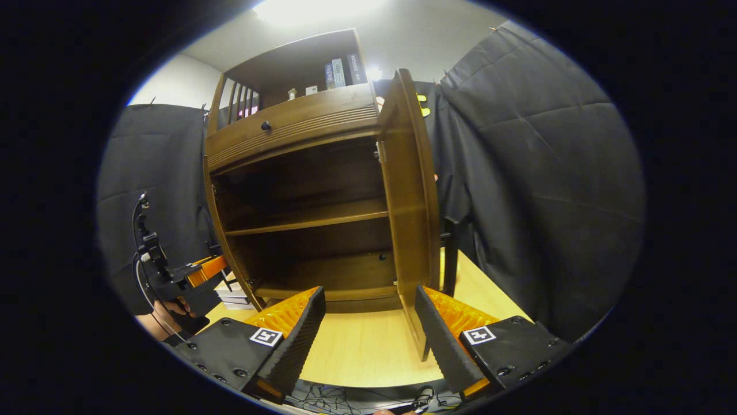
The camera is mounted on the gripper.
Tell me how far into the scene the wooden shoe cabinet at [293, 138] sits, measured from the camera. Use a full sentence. From the viewpoint of this photo, the wooden shoe cabinet at [293, 138] is 414mm away.
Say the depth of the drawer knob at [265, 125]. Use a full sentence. Looking through the camera, the drawer knob at [265, 125] is about 390mm away.
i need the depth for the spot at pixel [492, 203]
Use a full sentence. The picture puts the spot at pixel [492, 203] at a depth of 878mm.
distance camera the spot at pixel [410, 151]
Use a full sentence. Along the camera's viewing axis, the spot at pixel [410, 151] is 171mm out.
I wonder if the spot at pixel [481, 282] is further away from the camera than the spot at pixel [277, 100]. No.
